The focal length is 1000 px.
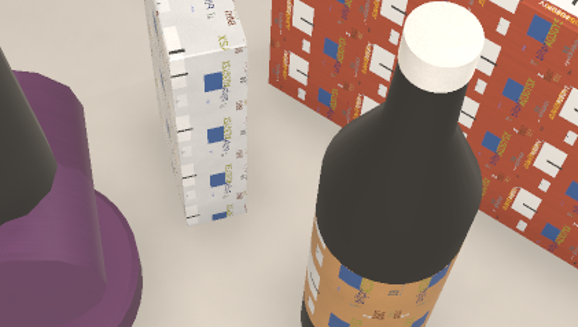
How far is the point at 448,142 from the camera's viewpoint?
0.411 metres

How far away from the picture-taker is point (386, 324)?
52.8cm

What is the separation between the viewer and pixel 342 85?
2.127 ft

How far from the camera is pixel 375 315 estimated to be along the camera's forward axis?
1.692ft

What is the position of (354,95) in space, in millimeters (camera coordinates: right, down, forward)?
(43, -44, 648)

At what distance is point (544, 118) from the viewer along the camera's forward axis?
0.547m

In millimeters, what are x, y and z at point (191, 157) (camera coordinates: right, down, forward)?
(-55, -4, 573)

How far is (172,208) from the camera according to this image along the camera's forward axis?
2.159 feet

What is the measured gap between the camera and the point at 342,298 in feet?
1.685

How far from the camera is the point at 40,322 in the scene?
1.746 ft

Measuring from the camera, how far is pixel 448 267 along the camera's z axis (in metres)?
0.488
